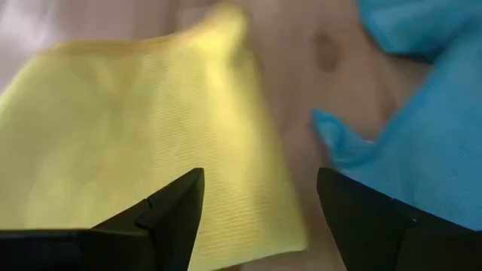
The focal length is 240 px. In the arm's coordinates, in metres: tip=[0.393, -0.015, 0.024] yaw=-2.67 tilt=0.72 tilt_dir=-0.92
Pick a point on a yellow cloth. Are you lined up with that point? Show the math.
Yellow cloth: at (126, 113)
Where the gripper would land, going straight down: (268, 188)
Offset right in the picture ≈ -0.094 m
Offset up in the picture ≈ 0.052 m
Picture right, in the arm's axes = (cos(yaw), sin(yaw)) = (cos(-2.67), sin(-2.67)) = (-0.891, -0.454)
Picture up, in the arm's axes = (-sin(yaw), cos(yaw)) = (0.454, -0.891)
Move = offset right × picture right + offset up × picture up = -0.094 × (-0.891, -0.454) + 0.052 × (0.454, -0.891) = (0.107, -0.004) m
Target = tip + move = (0.393, -0.015) + (0.107, -0.004) = (0.500, -0.019) m
Distance to move = √(0.107² + (-0.004)²) = 0.107 m
Lined up (within 0.02 m)? 0.107 ≥ 0.02, so no
